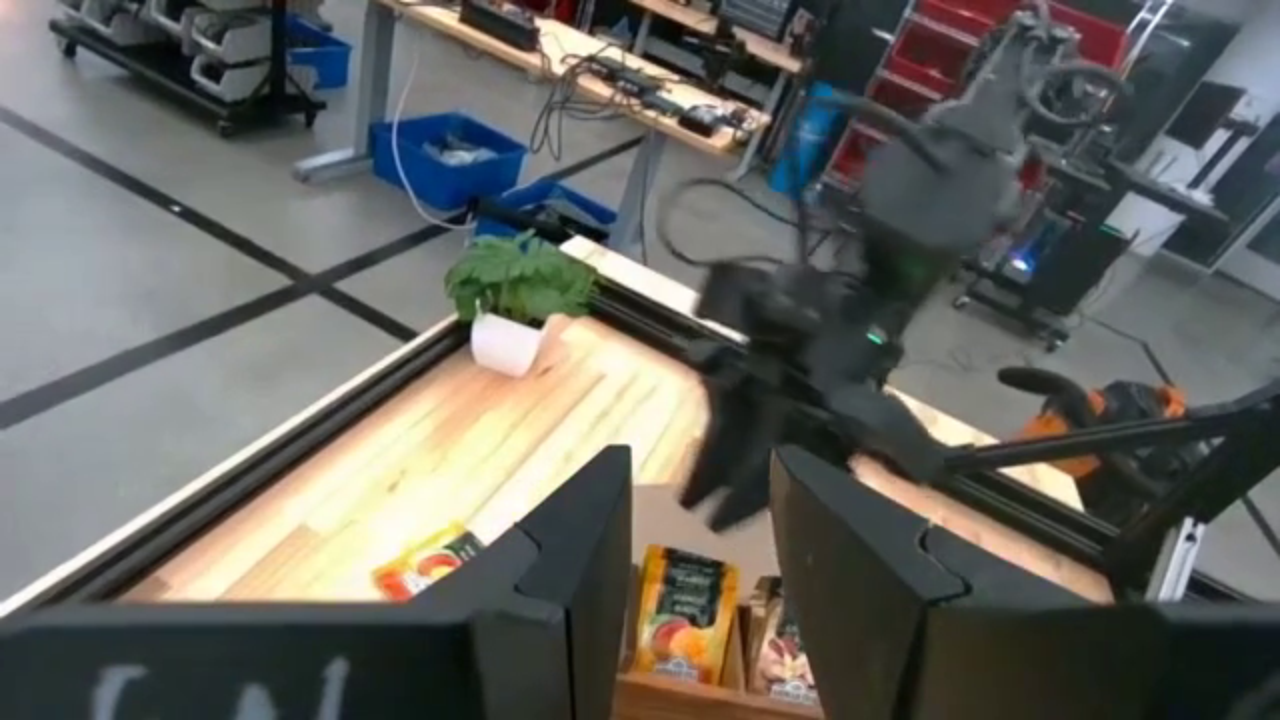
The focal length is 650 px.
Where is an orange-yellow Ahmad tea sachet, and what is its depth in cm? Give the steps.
Pixel: (691, 581)
Edge pixels: (641, 608), (730, 622)
Apparent size = √((730 - 641)² + (622 - 608)²) = 90 px
True size ≈ 6.2 cm
Depth = focal length · true size / apparent size = 650 · 6.2 / 90 = 44.8 cm
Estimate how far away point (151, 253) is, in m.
1.896
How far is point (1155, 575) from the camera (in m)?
0.653
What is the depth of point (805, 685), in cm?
42.1
